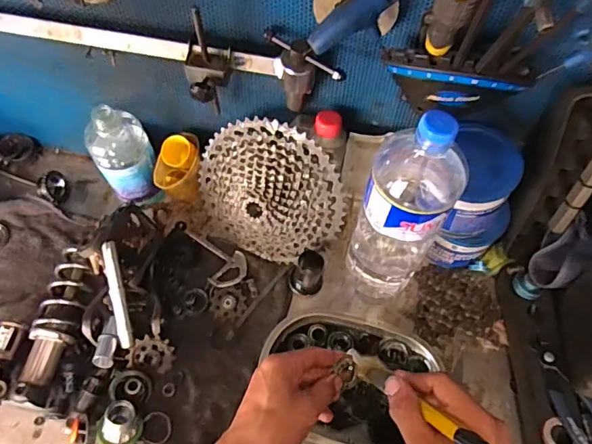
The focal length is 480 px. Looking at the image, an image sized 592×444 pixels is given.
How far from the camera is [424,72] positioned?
45.7 centimetres

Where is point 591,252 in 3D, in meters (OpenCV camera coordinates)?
(0.336, 0.035, 0.550)

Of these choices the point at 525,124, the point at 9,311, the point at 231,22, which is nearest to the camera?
the point at 231,22

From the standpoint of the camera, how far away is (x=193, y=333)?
610mm

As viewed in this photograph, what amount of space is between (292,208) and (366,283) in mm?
149

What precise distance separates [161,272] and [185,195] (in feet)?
0.349

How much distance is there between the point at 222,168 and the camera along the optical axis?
61.3 cm

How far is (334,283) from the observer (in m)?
0.649

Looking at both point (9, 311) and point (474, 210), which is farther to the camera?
point (9, 311)

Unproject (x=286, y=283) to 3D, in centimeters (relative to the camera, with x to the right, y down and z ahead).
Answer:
(-1.3, 8.2, 65.0)

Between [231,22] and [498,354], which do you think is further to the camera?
[498,354]

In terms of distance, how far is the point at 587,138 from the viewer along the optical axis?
50.9cm

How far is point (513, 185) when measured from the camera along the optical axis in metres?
0.524

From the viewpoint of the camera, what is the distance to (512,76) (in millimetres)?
447

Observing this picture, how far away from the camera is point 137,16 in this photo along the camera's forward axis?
506mm

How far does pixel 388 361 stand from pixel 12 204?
56.5 centimetres

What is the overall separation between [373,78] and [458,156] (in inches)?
5.72

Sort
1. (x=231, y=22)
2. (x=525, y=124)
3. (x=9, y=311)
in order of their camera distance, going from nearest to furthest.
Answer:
(x=231, y=22) < (x=525, y=124) < (x=9, y=311)

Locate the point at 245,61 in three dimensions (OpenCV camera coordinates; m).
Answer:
(-0.052, -0.167, 0.503)

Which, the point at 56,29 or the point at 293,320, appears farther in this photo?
the point at 293,320

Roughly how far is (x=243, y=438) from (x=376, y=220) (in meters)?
0.236

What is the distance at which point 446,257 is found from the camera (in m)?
0.642

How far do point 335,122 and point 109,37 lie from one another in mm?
260
